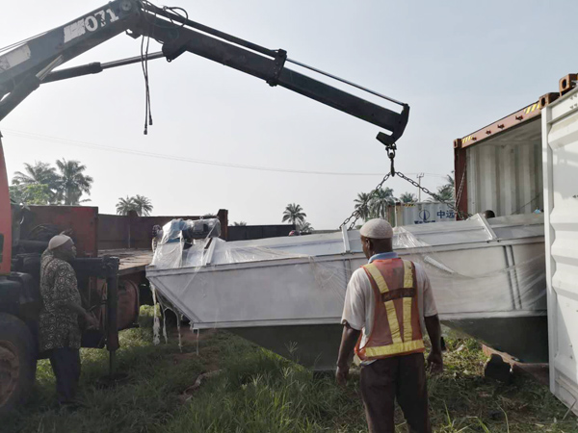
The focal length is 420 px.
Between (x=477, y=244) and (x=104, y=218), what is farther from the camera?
(x=104, y=218)

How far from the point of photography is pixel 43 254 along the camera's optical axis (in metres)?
4.09

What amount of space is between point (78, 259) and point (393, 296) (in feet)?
12.0

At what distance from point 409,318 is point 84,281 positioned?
3.80 metres

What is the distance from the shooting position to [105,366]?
5062mm

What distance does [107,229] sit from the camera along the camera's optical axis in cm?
1042

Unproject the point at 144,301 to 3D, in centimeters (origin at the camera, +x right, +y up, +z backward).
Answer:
(-229, -135, -668)

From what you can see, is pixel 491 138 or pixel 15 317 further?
pixel 491 138

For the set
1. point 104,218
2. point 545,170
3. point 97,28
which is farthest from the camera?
point 104,218

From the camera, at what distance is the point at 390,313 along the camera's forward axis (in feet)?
7.77

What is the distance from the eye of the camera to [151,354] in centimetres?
556

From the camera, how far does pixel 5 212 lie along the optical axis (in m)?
3.74

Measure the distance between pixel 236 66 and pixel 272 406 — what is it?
11.4 ft

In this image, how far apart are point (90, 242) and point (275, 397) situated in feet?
10.5

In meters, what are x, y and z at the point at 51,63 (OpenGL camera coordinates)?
(-2.56, 1.66, -4.54)

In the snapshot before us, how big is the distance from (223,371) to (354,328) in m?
2.59

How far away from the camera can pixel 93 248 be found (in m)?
5.30

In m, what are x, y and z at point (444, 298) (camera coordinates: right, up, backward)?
(1.44, -0.76, -3.90)

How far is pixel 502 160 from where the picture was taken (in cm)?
576

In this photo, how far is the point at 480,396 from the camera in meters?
3.86

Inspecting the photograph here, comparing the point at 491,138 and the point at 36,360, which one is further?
the point at 491,138

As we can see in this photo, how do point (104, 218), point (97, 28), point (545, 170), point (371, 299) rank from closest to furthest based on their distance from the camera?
point (371, 299) → point (545, 170) → point (97, 28) → point (104, 218)

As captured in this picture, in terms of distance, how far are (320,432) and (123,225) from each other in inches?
356
